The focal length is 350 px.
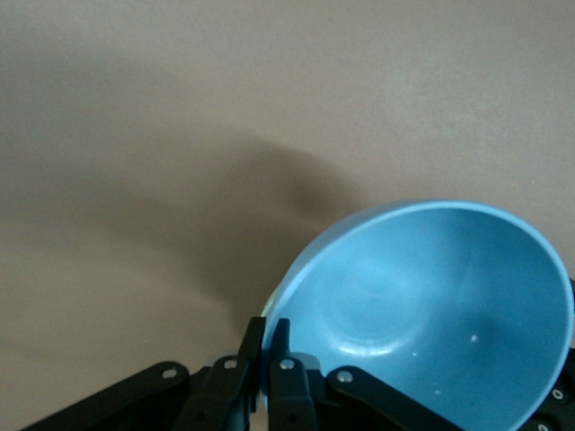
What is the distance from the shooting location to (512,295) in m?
0.169

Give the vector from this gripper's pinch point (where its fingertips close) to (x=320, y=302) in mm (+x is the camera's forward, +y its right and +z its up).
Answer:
(26, 27, 17)

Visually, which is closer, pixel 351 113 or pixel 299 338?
pixel 299 338

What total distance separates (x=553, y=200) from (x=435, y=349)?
0.175 meters

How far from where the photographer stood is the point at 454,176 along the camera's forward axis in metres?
0.264

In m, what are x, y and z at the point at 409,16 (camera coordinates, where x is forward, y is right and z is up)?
(0.227, 0.078, 0.133)

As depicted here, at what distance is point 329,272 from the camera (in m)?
0.187

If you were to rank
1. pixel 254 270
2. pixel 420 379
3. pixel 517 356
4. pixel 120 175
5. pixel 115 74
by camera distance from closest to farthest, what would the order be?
1. pixel 517 356
2. pixel 420 379
3. pixel 115 74
4. pixel 120 175
5. pixel 254 270

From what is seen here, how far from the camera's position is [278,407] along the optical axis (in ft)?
0.292

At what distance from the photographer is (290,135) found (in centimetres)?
24.9

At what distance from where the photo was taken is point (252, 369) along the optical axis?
126 mm

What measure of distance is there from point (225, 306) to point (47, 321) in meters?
0.152

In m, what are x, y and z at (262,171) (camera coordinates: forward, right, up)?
(0.257, -0.020, 0.036)

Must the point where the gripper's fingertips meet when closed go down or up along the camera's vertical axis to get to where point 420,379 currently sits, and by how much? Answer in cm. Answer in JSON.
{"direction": "down", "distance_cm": 2.7}

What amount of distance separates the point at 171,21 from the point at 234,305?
21.5 cm

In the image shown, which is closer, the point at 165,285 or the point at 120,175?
the point at 120,175

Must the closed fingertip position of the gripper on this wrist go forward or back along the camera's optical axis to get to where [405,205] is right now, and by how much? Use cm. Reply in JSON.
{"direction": "back", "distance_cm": 2.9}

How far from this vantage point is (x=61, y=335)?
0.297 m

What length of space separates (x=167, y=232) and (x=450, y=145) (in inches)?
8.81

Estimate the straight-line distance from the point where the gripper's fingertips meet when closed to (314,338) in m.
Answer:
0.035

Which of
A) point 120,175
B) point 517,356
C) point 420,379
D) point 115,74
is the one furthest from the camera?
point 120,175

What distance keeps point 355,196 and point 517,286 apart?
0.128 metres

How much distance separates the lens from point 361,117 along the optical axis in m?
0.247

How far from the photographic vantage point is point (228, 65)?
23.2cm

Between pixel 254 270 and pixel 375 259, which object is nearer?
pixel 375 259

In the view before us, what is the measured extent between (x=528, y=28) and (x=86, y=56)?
0.967 feet

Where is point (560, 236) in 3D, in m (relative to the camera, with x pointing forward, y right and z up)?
(0.286, 0.224, -0.014)
